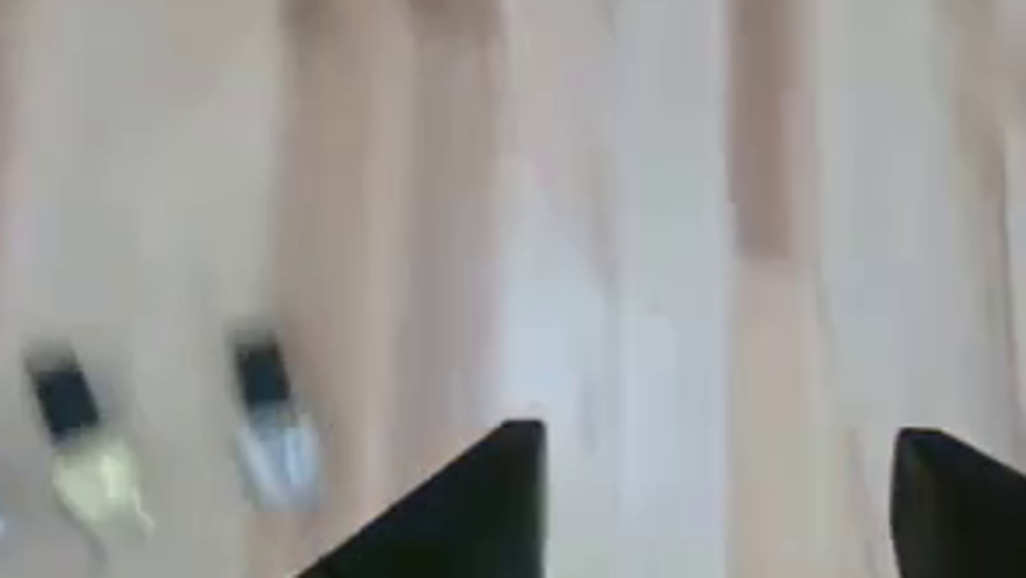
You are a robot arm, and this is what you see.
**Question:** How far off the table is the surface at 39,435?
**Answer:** Approximately 0 millimetres.

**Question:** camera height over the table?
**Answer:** Approximately 419 millimetres.

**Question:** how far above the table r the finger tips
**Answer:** Approximately 316 millimetres.

